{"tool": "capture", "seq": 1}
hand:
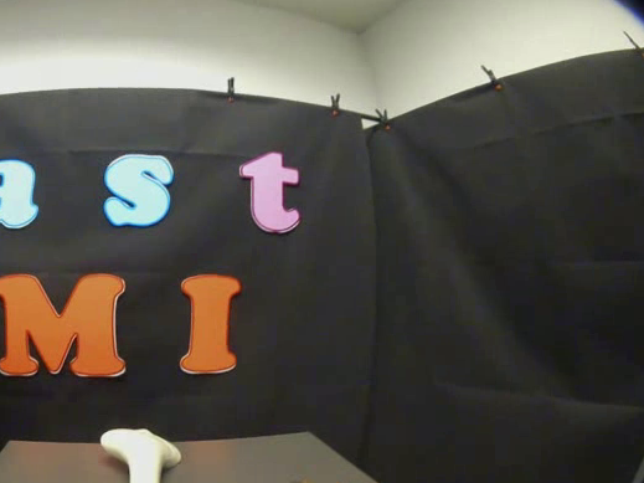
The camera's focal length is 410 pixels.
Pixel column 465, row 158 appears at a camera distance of 49.1 inches.
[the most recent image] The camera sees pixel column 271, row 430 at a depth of 46.8 inches.
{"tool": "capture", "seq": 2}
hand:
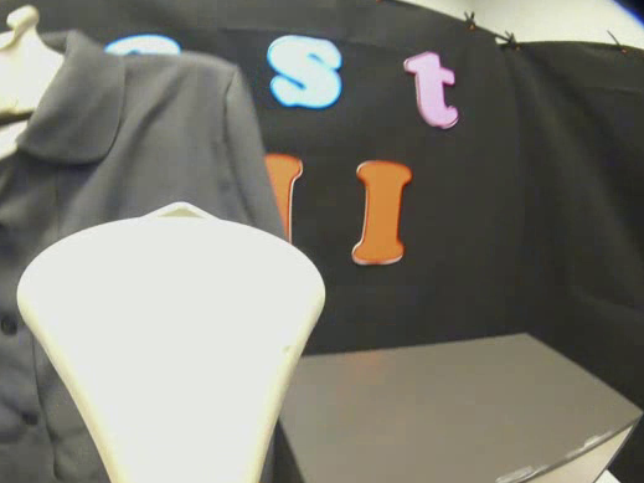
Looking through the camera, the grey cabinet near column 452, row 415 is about 26.6 inches away.
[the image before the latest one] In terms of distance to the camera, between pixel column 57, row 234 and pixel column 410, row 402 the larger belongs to pixel column 410, row 402.
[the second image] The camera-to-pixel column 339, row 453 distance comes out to 20.9 inches.
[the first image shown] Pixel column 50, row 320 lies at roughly 36.1 inches from the camera.
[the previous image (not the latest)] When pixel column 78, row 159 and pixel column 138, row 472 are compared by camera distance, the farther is pixel column 78, row 159.
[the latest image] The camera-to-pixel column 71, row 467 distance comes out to 10.2 inches.
